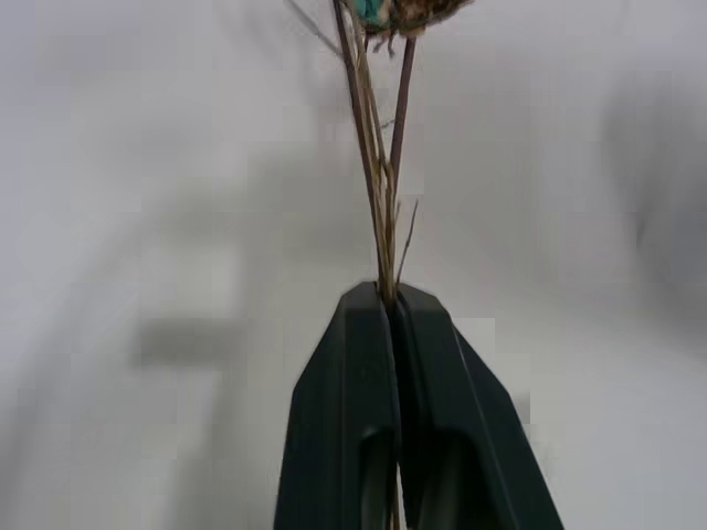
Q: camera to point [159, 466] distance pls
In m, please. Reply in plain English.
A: The camera is separated from point [159, 466] by 0.128 m.
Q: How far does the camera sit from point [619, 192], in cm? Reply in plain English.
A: From the viewpoint of this photo, point [619, 192] is 18.2 cm away.
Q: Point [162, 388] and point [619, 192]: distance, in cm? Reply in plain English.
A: Measured point to point, point [162, 388] and point [619, 192] are 19.2 cm apart.
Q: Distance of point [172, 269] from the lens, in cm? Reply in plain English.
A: In this image, the depth of point [172, 269] is roughly 15.9 cm.
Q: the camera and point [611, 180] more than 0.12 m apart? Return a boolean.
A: true
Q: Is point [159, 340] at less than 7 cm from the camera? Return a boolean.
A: false
